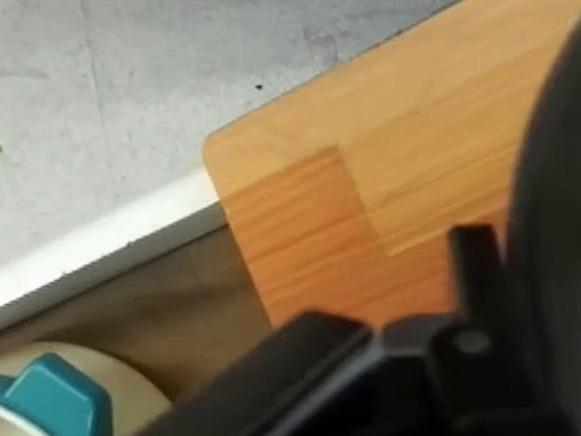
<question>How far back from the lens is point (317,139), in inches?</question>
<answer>10.3 in</answer>
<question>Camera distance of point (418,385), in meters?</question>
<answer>0.120 m</answer>
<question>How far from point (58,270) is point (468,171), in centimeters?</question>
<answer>14.2 cm</answer>
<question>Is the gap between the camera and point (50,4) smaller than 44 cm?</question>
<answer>no</answer>
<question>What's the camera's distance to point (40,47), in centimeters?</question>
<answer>105.1 cm</answer>
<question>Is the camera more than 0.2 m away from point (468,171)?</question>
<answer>yes</answer>
